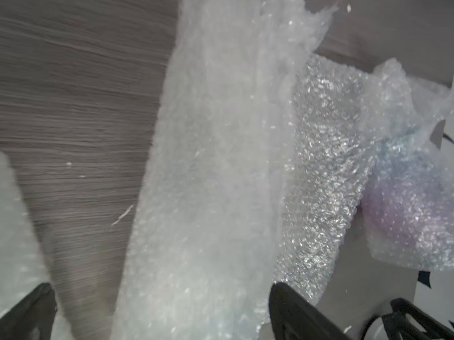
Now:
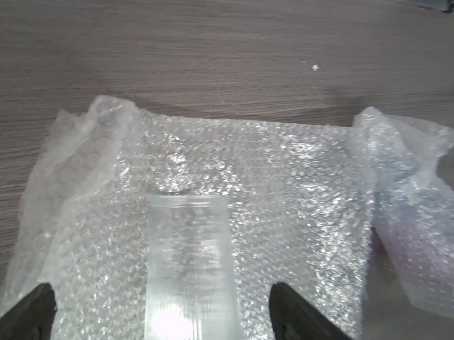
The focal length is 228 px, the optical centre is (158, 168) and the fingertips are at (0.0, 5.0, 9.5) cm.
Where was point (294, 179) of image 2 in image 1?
[309, 117]
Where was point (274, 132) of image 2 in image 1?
[303, 60]
